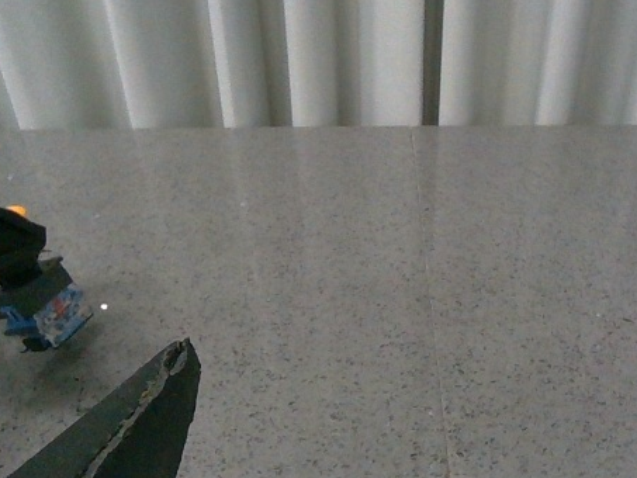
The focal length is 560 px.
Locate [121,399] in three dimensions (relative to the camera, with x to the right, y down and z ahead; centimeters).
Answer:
(-2.8, 2.3, 8.2)

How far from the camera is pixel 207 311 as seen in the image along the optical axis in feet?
1.229

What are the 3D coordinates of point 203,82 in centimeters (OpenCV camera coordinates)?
(-14.3, -19.6, 70.6)

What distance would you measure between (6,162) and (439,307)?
19.31 inches

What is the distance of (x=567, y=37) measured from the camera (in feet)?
1.974

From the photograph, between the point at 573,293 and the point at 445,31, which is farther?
the point at 445,31

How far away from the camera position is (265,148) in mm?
612

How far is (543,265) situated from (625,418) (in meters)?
0.141

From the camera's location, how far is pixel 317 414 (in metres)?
0.295

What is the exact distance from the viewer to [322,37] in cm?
63.6

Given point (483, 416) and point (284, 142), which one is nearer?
point (483, 416)

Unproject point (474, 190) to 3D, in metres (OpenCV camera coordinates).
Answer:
(0.144, -0.045, 0.506)

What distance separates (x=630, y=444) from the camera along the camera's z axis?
0.265m

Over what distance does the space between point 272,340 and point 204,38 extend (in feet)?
1.503

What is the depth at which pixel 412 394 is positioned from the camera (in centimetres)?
30.2

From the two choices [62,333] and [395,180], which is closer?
[62,333]

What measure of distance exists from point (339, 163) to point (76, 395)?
1.111 feet

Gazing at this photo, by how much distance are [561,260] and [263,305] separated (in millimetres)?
220

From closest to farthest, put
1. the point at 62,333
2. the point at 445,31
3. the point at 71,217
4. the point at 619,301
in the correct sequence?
1. the point at 62,333
2. the point at 619,301
3. the point at 71,217
4. the point at 445,31

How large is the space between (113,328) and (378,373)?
0.171 meters

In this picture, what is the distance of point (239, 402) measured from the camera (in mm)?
305

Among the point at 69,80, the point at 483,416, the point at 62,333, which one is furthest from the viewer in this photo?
the point at 69,80

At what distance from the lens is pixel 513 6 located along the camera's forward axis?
0.612 metres
